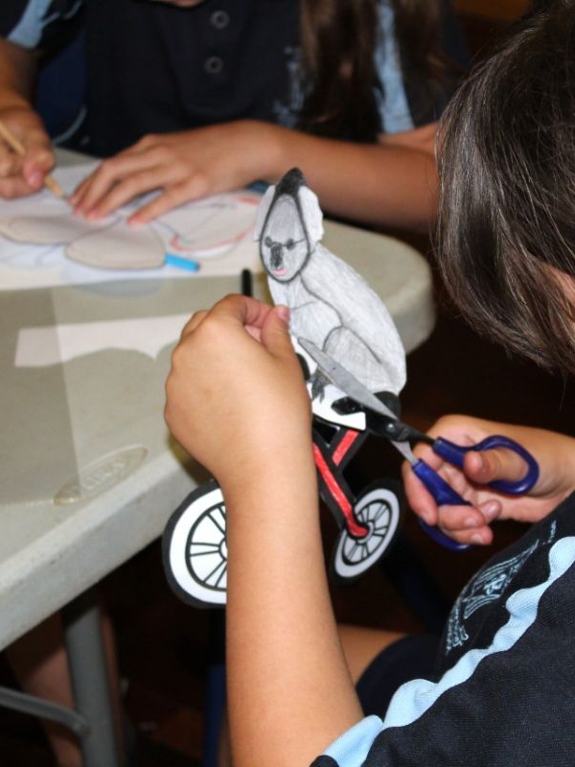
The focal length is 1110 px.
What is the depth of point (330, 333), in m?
0.683
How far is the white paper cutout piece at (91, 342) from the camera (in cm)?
78.5
